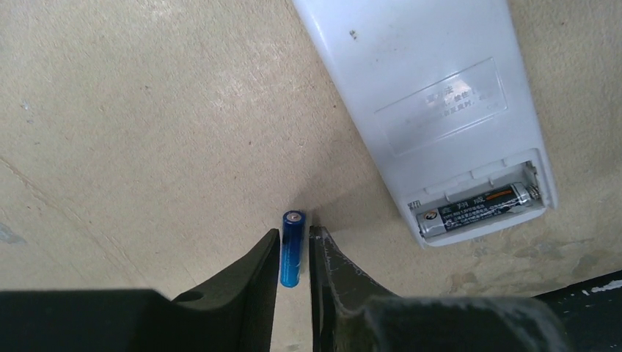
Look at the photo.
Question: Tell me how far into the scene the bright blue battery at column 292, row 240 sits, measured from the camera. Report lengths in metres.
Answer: Estimated at 0.147 metres.

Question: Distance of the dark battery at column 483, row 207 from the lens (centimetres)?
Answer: Estimated at 12.1 centimetres.

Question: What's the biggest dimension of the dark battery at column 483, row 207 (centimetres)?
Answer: 4.4 centimetres or so.

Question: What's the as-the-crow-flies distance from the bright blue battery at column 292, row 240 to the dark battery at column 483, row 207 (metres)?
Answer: The distance is about 0.082 metres.

